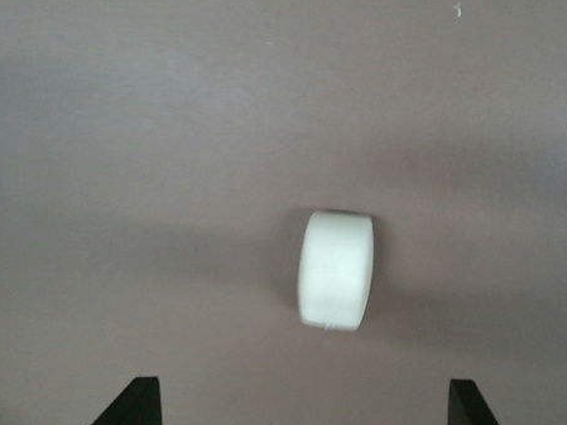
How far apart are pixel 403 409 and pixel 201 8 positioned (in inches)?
9.80

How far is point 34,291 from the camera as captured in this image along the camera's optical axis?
0.30 metres

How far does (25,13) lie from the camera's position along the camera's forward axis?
276 mm

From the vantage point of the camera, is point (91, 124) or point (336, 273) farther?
point (91, 124)

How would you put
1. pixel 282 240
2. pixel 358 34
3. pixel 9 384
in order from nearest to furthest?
pixel 358 34, pixel 282 240, pixel 9 384

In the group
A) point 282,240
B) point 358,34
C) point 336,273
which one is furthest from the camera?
point 282,240

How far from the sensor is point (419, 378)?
0.899ft

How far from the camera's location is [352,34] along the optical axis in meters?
0.25

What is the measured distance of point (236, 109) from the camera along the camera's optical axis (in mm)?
266

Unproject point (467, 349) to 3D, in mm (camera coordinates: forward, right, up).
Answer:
(267, 104, -78)

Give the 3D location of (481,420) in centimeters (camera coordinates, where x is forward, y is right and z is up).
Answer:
(11.8, 5.0, -5.3)

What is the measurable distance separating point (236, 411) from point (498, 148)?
0.702ft

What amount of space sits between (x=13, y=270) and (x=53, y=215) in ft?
0.14

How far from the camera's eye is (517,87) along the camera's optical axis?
24.0cm

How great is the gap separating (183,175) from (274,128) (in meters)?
0.06

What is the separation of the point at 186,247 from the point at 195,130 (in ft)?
0.22

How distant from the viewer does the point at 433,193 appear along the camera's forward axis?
10.07 inches

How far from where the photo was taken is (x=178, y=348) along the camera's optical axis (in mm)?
295

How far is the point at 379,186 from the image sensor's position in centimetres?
26.0

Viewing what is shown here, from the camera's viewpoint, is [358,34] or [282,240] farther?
[282,240]

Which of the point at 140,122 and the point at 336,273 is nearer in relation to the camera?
the point at 336,273

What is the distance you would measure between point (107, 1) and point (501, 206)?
234mm

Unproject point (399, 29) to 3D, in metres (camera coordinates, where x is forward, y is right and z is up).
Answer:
(0.245, 0.059, 0.093)
